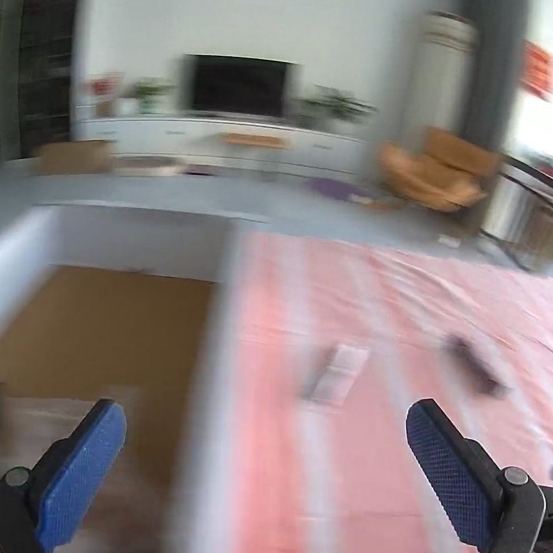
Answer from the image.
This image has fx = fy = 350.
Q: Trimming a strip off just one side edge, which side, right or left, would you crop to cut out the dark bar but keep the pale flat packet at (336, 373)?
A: right
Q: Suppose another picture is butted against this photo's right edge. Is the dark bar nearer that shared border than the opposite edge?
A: yes
